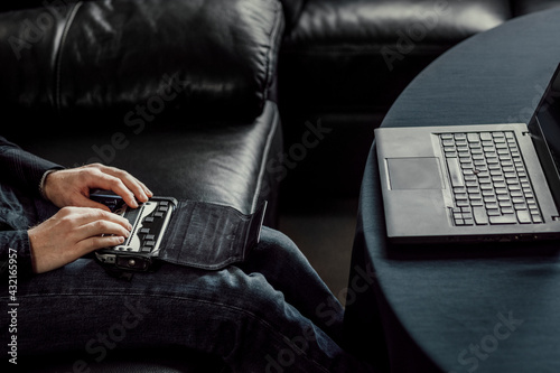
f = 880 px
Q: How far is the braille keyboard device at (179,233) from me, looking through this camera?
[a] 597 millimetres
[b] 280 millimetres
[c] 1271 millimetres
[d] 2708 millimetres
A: c
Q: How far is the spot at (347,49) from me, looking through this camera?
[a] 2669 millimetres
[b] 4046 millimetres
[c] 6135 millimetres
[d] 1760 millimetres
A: d
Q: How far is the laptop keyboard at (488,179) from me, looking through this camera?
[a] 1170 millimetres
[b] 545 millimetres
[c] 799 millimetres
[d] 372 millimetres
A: a
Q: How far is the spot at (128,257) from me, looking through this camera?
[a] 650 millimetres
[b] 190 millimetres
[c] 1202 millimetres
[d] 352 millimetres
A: c
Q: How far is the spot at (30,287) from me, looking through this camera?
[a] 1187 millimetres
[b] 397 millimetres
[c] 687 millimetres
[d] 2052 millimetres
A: a
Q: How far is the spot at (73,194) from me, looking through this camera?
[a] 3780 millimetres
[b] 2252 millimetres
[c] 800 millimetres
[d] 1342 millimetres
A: d
